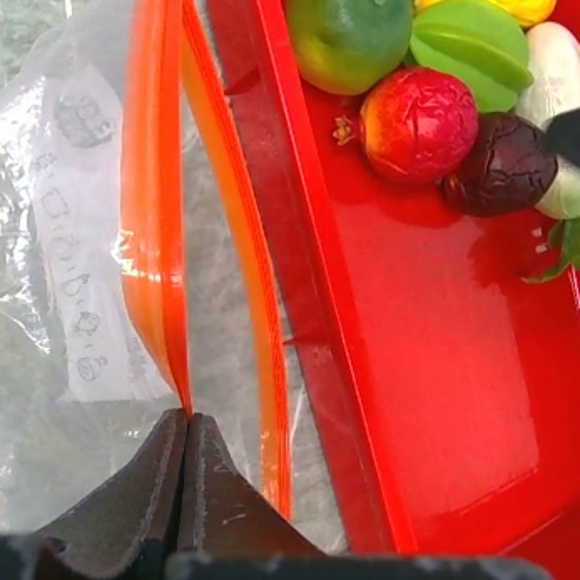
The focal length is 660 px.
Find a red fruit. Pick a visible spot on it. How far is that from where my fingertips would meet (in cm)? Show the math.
Where the fingertips would meet: at (192, 428), depth ≈ 14.9 cm
Red fruit: at (417, 121), depth ≈ 35.9 cm
Ahead = object depth - fingertip depth = 35.9 - 14.9 = 21.0 cm
Right of the fingertips ≈ 11.5 cm
Down from the fingertips ≈ -14.4 cm
Straight-line distance = sqrt(ahead^2 + right^2 + down^2) = sqrt(21.0^2 + 11.5^2 + (-14.4)^2) = 27.9 cm
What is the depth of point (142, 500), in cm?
9.3
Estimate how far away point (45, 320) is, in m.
0.332
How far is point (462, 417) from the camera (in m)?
0.453
